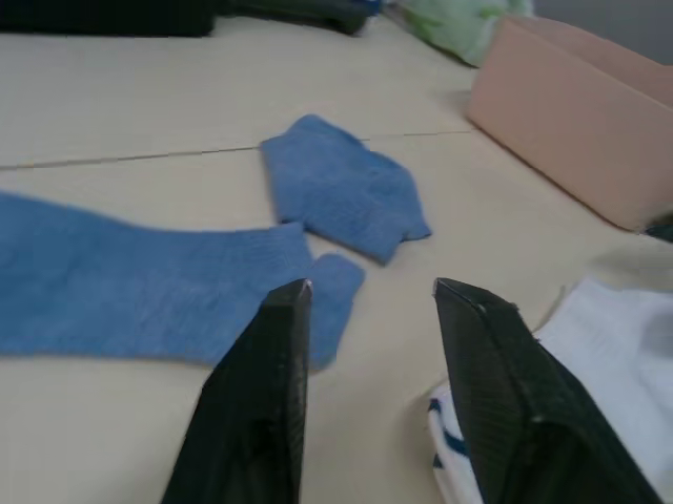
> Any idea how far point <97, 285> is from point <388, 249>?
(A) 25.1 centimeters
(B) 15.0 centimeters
B
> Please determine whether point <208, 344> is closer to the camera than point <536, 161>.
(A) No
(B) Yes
B
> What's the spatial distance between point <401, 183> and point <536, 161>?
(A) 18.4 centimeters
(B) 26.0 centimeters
A
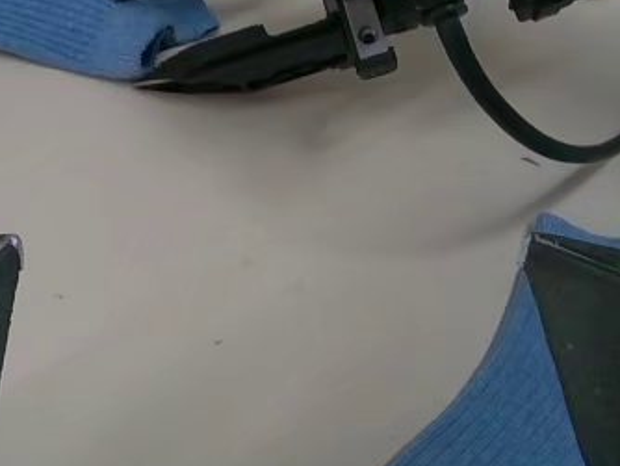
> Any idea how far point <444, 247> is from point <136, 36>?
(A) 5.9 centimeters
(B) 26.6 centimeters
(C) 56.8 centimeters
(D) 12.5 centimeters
D
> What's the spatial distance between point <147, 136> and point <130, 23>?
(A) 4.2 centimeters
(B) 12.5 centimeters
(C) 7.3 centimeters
A
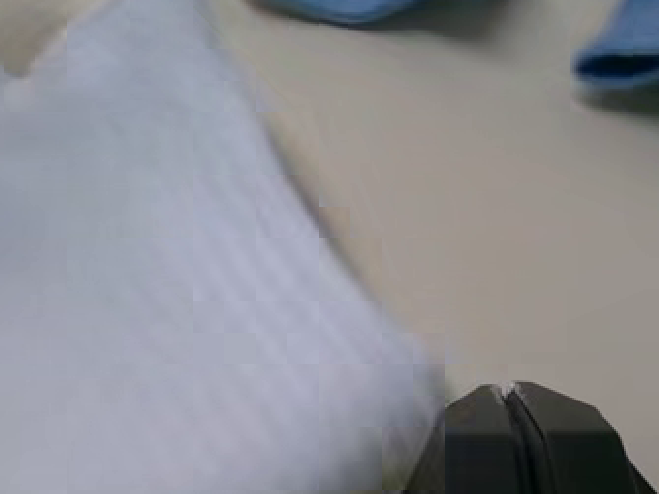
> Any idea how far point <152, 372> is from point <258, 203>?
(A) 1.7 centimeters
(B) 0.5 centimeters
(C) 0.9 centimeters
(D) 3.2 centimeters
D
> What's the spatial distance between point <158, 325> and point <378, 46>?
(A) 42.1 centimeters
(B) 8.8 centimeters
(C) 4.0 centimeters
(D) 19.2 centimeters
B
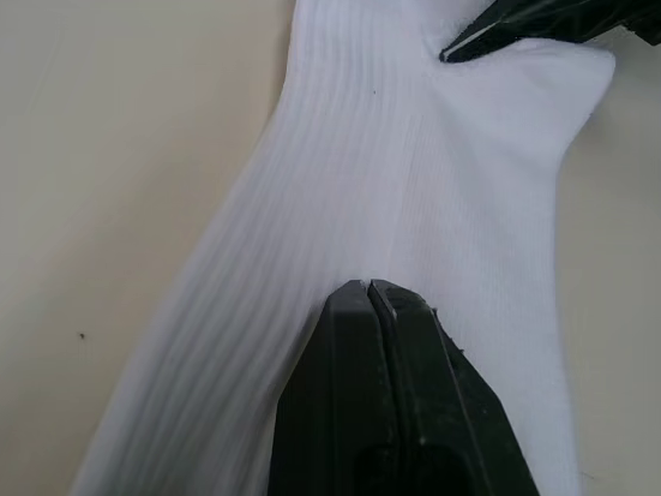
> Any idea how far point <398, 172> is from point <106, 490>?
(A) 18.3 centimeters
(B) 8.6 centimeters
B
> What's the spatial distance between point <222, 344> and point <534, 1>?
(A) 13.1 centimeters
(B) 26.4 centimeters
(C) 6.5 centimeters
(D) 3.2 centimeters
A
